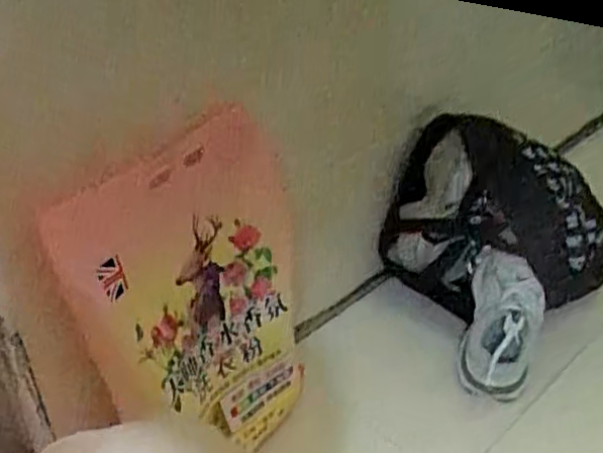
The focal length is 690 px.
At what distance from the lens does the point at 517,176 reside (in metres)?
0.987

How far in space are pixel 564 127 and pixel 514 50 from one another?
0.377 metres

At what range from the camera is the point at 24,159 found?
54.5 centimetres

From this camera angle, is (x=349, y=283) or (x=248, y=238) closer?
(x=248, y=238)

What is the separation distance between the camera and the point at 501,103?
1.154 metres

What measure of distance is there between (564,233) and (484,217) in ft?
0.360

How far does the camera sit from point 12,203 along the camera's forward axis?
1.978ft

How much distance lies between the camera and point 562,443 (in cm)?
87.7

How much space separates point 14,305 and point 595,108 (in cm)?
113.3

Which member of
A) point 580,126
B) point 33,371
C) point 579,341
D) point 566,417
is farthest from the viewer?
point 580,126

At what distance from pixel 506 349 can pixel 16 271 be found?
0.590 metres

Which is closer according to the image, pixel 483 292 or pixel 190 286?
pixel 190 286

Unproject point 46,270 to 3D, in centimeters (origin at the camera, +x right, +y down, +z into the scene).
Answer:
(-23.9, 4.1, 63.9)

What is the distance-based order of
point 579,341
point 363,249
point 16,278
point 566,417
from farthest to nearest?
point 363,249 > point 579,341 > point 566,417 > point 16,278

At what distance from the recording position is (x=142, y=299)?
2.338 feet

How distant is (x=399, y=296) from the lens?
1.061 metres

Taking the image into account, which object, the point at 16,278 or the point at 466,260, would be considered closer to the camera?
the point at 16,278

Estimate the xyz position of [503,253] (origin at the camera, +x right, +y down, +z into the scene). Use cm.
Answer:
(28.5, 3.8, 98.7)

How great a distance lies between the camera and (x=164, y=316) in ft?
2.409

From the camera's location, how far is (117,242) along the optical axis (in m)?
0.926

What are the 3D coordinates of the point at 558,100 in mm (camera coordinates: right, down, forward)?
(452, -222, 1239)

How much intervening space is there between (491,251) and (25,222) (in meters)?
0.655

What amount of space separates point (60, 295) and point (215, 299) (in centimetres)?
19.2
